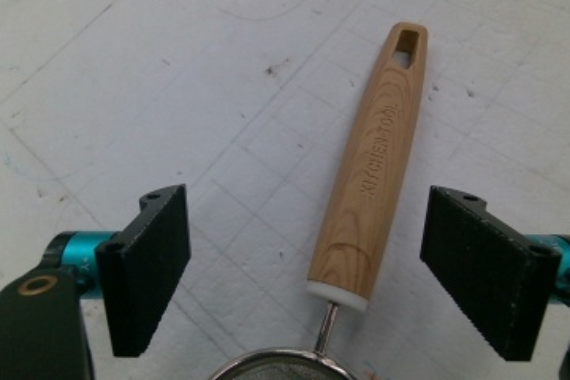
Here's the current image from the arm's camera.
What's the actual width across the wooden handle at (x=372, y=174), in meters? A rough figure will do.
0.02 m
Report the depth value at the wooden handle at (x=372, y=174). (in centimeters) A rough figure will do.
12 cm
